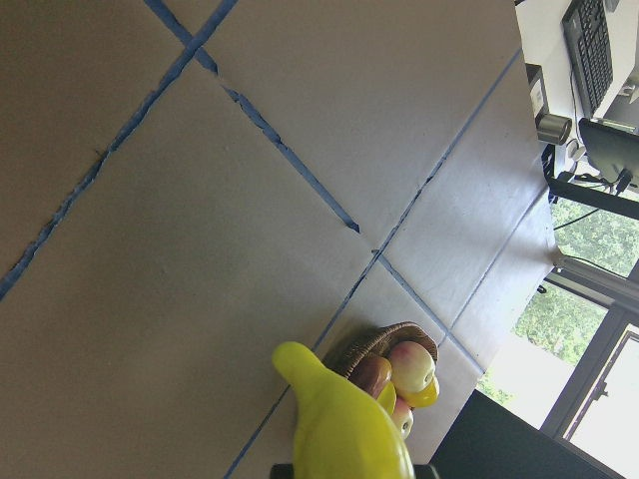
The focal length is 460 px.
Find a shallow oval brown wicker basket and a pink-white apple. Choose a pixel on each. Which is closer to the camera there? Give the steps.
Shallow oval brown wicker basket: pixel (375, 341), depth ≈ 67.4 cm
Pink-white apple: pixel (411, 361), depth ≈ 75.6 cm
Comparison: 67.4 < 75.6
Closer to the camera: shallow oval brown wicker basket
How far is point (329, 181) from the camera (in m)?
0.535
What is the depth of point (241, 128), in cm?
42.4
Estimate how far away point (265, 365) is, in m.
0.586
